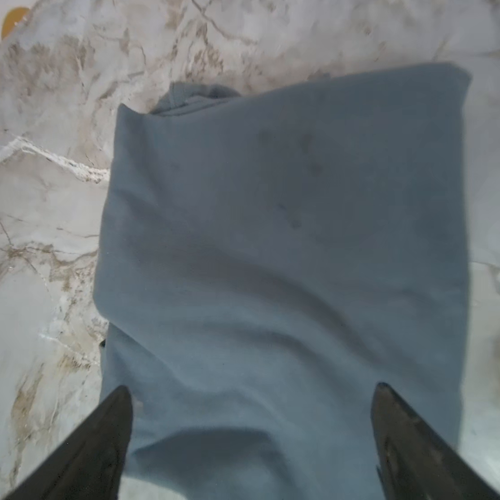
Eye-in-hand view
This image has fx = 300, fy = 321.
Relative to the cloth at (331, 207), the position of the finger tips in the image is lower.
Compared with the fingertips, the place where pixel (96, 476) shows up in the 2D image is lower.
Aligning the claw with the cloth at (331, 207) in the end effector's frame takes 1.9 inches right and 0.7 inches up.
